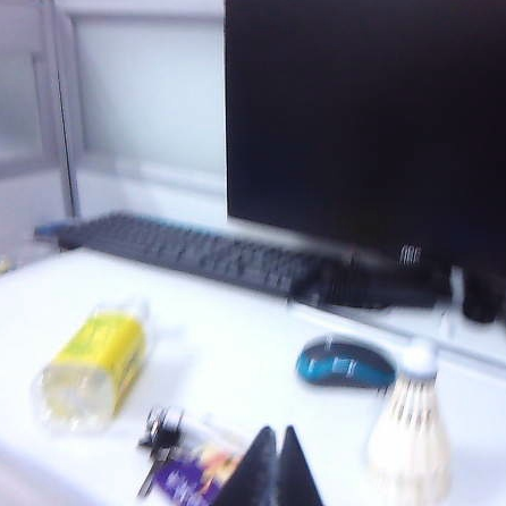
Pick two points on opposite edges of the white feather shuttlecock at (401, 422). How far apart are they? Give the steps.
Actual size ≈ 4.5 cm
Opposite edges: (377, 422), (441, 422)
Size in pixels = 441 − 377 = 64 px
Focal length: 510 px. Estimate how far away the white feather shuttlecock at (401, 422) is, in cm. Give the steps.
Depth = focal length × actual size / size in pixels = 510 × 4.5 / 64 = 35.9 cm
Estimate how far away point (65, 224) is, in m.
0.879
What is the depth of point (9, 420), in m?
0.433
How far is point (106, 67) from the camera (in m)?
0.892
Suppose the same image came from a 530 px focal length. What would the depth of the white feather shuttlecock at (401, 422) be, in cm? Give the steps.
Depth = focal length × actual size / size in pixels = 530 × 4.5 / 64 = 37.3 cm
